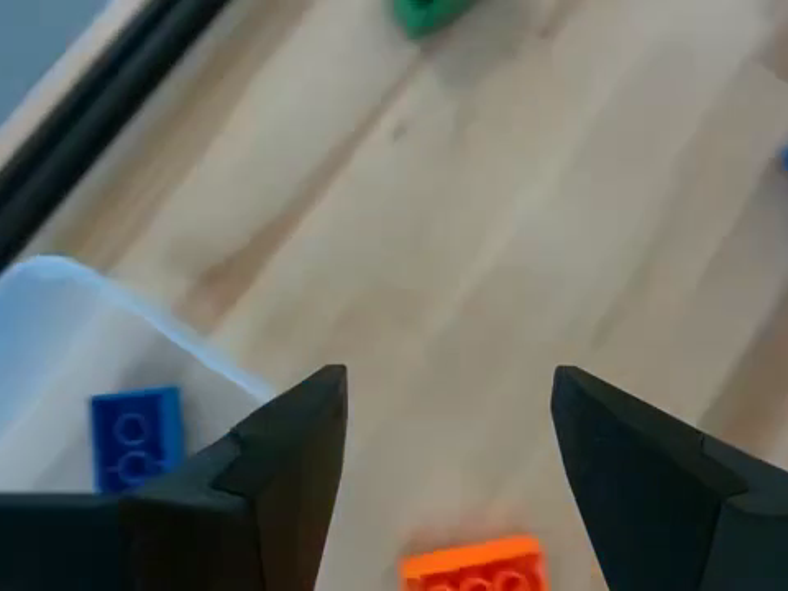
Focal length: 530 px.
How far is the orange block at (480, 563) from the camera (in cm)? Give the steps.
Real size ≈ 6.4 cm
Edge pixels: (403, 563), (544, 563)
Size in the image = 544 − 403 = 141 px
Distance from the camera = focal length × real size ÷ size in the image = 530 × 6.4 ÷ 141 = 24.1 cm
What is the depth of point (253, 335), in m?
0.251
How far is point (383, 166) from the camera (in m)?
0.262
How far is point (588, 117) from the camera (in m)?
0.275
